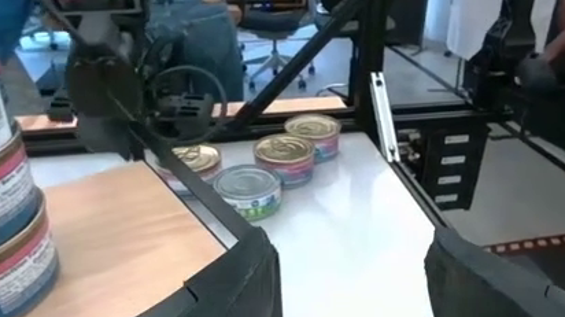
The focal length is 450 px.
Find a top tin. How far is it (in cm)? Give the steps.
Position in the image: (283, 148)
Opposite edges: (254, 149), (314, 149)
Apparent size = 314 - 254 = 60 px
True size ≈ 8.5 cm
Depth = focal length * true size / apparent size = 450 * 8.5 / 60 = 63.8 cm
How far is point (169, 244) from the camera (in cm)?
27.0
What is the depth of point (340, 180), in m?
0.651
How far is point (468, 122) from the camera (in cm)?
82.5
